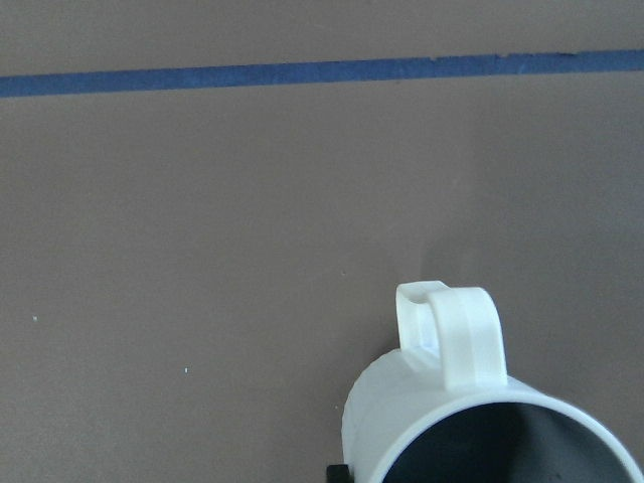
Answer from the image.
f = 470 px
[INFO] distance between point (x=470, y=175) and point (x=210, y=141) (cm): 12.6
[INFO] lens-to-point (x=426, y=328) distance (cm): 21.2
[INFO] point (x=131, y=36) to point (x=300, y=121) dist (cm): 9.0
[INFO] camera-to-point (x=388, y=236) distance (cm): 22.6
